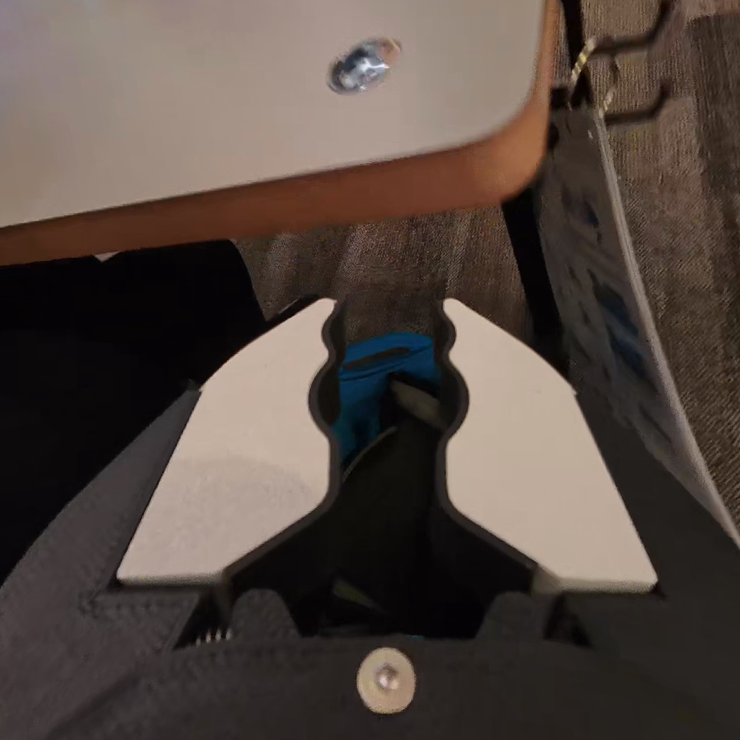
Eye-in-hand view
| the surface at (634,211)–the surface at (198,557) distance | 1129 mm. |
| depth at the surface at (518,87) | 163 mm. |
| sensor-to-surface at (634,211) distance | 972 mm. |
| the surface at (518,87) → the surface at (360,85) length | 73 mm. |
